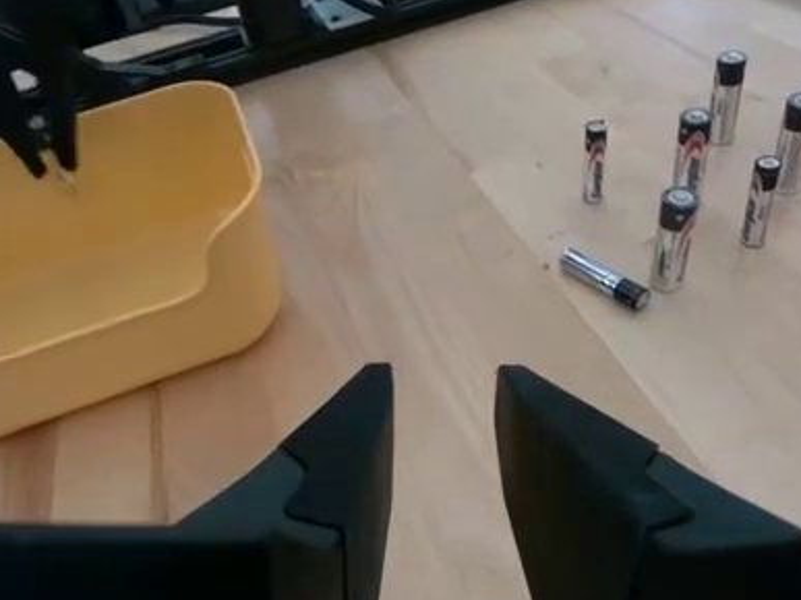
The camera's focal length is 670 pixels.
Please estimate the fingertips' distance from the silver battery seen at <595, 131>. Answer in cm. Just the number. 24.5
How far to the side of the end effector does the silvery battery seen at <677, 212> lie, in cm? right by 10.4
At what distance from the camera does the silvery battery seen at <677, 212> appear, in cm? Just the number. 26.3
